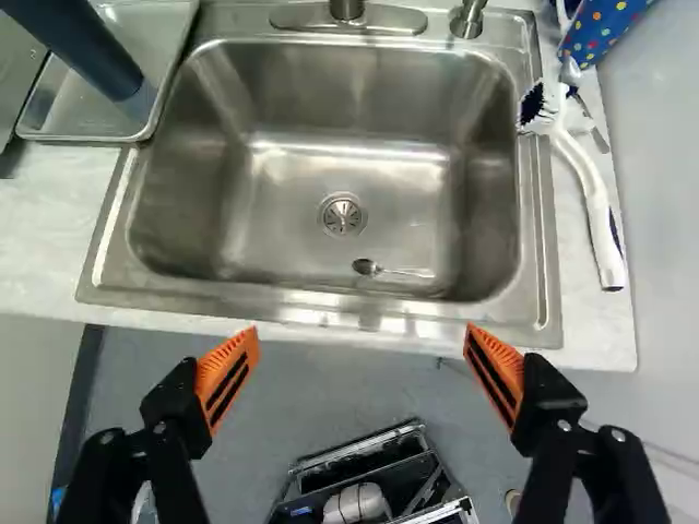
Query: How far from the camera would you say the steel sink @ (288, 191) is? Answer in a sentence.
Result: In camera coordinates, the steel sink @ (288, 191) has a depth of 56.9 centimetres.
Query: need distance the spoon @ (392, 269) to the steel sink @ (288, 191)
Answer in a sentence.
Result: The steel sink @ (288, 191) lies at a distance from the spoon @ (392, 269) of about 28.1 centimetres.
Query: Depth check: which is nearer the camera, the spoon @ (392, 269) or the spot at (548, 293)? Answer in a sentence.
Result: Of the spoon @ (392, 269) and the spot at (548, 293), the camera is closer to the spot at (548, 293).
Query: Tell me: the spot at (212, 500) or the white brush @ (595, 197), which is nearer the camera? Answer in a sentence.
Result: From the camera's viewpoint, the closer of the spot at (212, 500) and the white brush @ (595, 197) is the white brush @ (595, 197).
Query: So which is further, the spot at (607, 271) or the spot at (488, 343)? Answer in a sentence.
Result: Of the spot at (607, 271) and the spot at (488, 343), the one sitting further away is the spot at (607, 271).
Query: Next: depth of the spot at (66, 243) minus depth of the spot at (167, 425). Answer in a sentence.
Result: Seen from the camera, the spot at (66, 243) lies further off than the spot at (167, 425) by about 25.6 centimetres.
